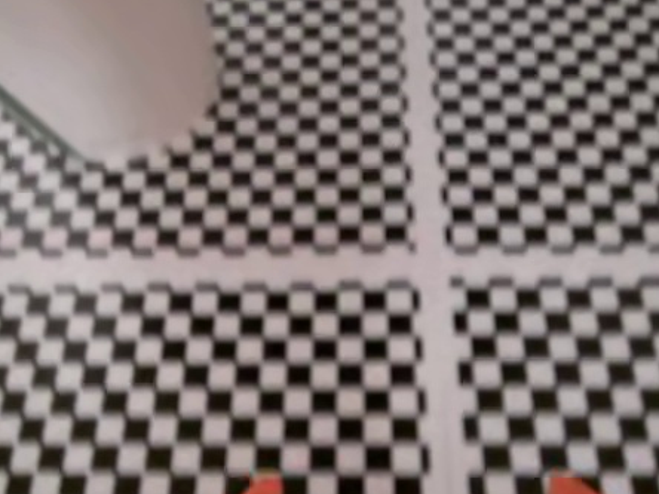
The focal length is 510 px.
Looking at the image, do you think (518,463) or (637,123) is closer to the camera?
(518,463)

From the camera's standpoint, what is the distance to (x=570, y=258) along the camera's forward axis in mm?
133

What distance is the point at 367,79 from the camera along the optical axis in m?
0.160

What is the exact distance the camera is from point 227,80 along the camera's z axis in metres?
0.158

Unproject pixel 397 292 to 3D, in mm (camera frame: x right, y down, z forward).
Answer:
(17, 12, 132)

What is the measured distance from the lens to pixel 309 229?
13.9cm

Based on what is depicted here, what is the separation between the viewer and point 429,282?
0.132 m

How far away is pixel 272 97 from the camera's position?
0.159 m

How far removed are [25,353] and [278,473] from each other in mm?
69

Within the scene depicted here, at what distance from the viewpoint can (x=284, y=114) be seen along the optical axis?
156 millimetres

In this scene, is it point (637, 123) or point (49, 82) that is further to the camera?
point (637, 123)

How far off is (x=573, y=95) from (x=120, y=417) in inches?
5.97

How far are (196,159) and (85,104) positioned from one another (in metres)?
0.031

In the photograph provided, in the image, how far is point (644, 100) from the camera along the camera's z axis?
15.0cm

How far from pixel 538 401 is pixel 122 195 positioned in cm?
12.0

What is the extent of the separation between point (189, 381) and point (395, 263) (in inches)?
2.35

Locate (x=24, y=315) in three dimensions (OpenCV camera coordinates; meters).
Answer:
(-0.078, 0.017, 0.133)

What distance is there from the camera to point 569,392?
0.401 ft

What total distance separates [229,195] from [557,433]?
10.3 cm

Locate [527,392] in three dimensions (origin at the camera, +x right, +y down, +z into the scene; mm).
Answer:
(47, 35, 123)
